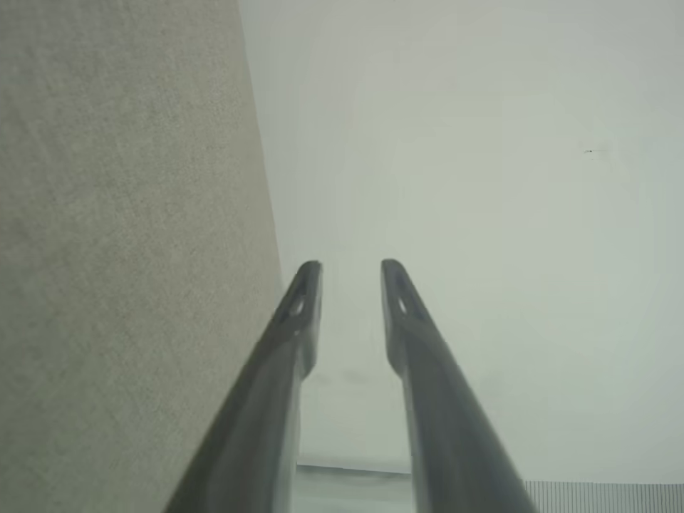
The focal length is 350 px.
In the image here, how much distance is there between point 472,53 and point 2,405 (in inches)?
23.27

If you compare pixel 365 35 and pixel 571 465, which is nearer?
pixel 365 35

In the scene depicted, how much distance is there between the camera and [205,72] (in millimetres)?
248

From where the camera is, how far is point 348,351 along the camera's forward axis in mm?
889

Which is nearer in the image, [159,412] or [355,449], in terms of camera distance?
[159,412]

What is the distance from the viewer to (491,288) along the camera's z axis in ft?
2.418

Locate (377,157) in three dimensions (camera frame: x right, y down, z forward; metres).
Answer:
(0.060, -0.169, 0.589)

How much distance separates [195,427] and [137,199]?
16.4 cm

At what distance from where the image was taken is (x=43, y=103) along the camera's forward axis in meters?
0.130

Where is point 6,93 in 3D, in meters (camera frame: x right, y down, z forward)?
(-0.115, -0.056, 0.117)

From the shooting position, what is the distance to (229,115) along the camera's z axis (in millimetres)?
295

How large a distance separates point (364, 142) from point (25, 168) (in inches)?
19.64

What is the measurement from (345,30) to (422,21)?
10.9 cm

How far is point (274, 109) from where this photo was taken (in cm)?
55.6

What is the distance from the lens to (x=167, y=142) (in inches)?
8.11

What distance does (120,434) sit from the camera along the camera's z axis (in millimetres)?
183

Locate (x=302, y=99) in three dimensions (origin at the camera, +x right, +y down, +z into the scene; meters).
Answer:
(-0.063, -0.247, 0.543)

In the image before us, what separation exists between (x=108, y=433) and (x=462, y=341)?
0.784 meters

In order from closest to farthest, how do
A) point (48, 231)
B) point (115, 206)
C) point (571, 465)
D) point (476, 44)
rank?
1. point (48, 231)
2. point (115, 206)
3. point (476, 44)
4. point (571, 465)

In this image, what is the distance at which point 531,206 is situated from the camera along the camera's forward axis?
2.026 feet

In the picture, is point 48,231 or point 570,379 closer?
point 48,231

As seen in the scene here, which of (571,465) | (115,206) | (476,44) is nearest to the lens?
(115,206)

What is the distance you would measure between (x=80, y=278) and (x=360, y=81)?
18.93 inches
